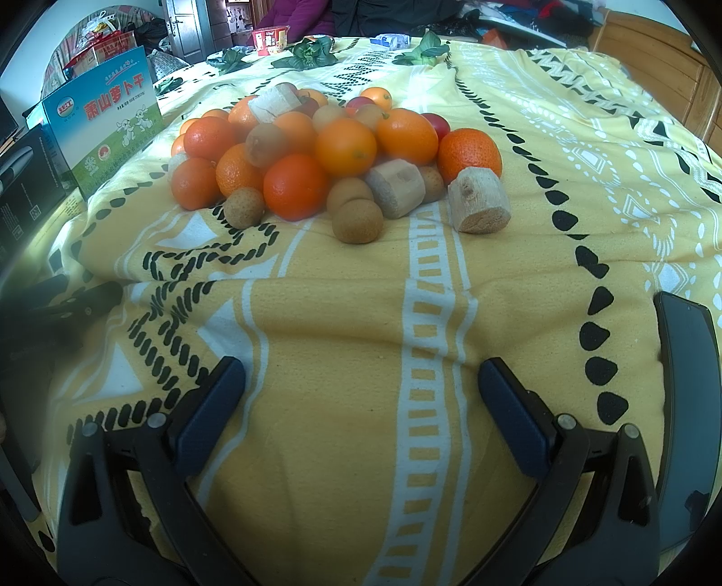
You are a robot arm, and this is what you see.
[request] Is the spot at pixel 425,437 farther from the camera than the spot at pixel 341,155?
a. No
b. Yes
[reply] a
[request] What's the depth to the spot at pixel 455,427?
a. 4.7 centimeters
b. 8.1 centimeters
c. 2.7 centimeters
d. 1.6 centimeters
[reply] b
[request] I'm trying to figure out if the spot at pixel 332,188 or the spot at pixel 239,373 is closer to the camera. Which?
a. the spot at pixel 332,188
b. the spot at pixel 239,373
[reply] b
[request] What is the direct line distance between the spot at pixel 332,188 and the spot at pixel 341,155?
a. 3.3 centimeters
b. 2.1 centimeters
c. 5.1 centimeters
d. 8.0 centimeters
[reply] b
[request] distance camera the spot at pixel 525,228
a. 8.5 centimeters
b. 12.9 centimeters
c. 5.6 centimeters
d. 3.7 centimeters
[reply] b
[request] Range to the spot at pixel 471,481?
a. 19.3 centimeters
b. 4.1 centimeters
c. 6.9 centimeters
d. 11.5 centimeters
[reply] c
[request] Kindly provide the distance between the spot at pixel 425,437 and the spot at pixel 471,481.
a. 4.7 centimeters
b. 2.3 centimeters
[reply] b
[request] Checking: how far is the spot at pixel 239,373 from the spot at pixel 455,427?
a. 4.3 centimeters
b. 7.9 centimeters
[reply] b
